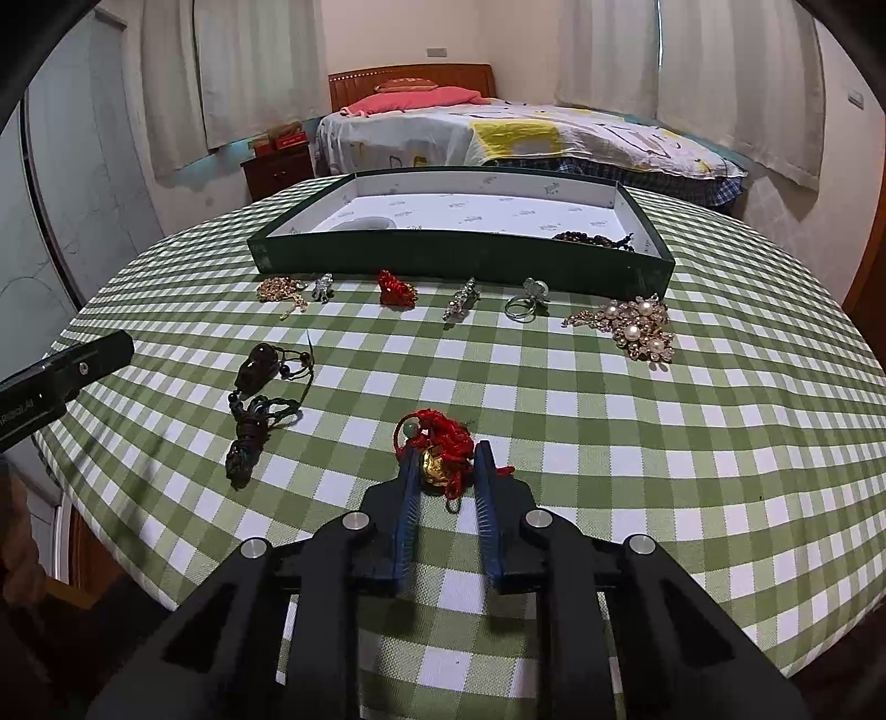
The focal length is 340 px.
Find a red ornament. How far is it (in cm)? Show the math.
Position in the image: (398, 293)
Endpoints: (379, 286), (417, 295)
Size in the image = √((417 - 379)² + (295 - 286)²) = 39 px
True size ≈ 2.5 cm
Depth = focal length × true size / size in the image = 340 × 2.5 / 39 = 21.8 cm
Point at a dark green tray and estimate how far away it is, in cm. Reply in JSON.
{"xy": [457, 256], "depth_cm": 21.3}
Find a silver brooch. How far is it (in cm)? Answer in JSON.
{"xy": [463, 301], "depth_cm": 20.0}
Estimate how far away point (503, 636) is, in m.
0.083
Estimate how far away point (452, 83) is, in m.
2.030
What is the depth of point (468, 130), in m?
0.533
